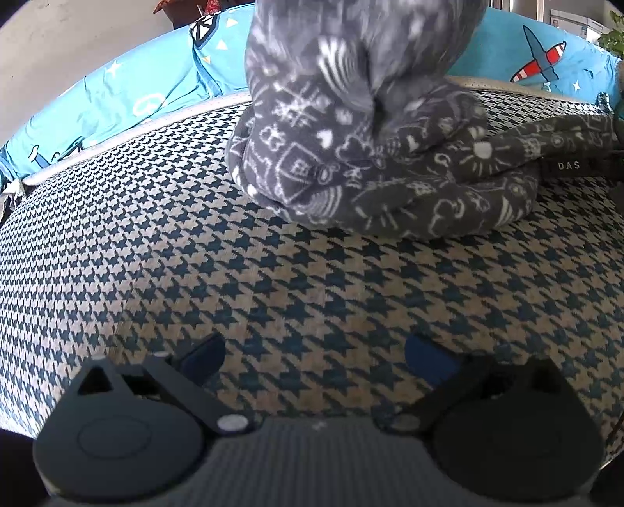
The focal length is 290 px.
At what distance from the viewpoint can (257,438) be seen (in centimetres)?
5.4

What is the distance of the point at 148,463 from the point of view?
40 millimetres

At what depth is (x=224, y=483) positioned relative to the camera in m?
0.040

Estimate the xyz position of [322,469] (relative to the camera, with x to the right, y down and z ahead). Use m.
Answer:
(0.001, 0.038, 0.046)

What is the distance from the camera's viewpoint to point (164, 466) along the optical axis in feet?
0.133

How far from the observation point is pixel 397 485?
40 millimetres

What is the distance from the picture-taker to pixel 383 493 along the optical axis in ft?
0.127

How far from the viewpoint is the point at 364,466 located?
46 mm

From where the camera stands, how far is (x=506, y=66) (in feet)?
1.096

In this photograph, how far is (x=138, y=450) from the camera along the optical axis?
4.3 cm
